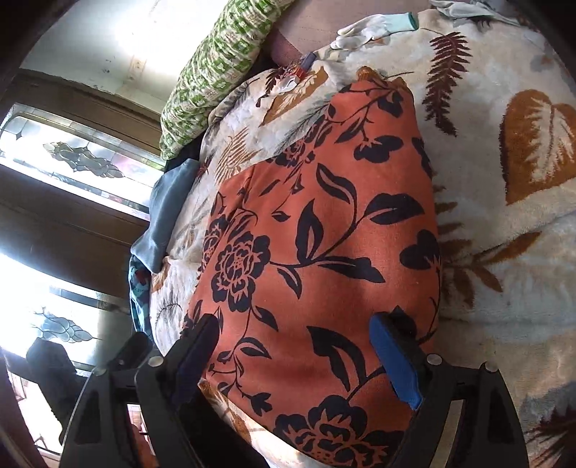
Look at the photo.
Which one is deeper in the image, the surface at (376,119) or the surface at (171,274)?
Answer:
It would be the surface at (171,274).
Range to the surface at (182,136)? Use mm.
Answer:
Somewhere near 550 millimeters.
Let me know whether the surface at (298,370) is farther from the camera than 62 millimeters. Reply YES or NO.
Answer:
YES
